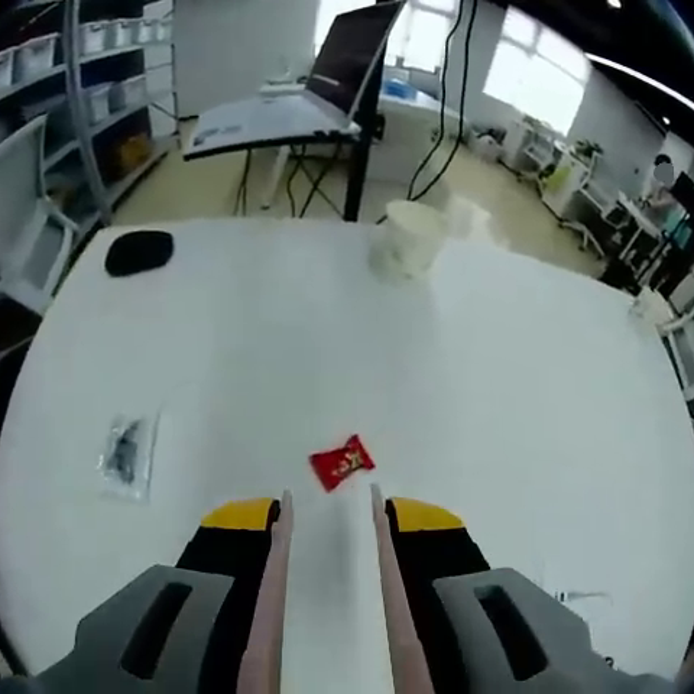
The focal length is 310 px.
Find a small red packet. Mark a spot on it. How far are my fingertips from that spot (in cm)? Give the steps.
Where the fingertips would meet: at (358, 482), depth ≈ 12.8 cm
Small red packet: at (333, 466), depth ≈ 21.9 cm
Ahead = object depth - fingertip depth = 21.9 - 12.8 = 9.1 cm
Right of the fingertips ≈ -1.1 cm
Down from the fingertips ≈ 2.6 cm
Distance = √(ahead² + right² + down²) = √(9.1² + (-1.1)² + 2.6²) = 9.5 cm
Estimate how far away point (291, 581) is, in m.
0.176
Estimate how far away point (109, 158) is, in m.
1.439
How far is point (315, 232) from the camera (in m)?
0.384
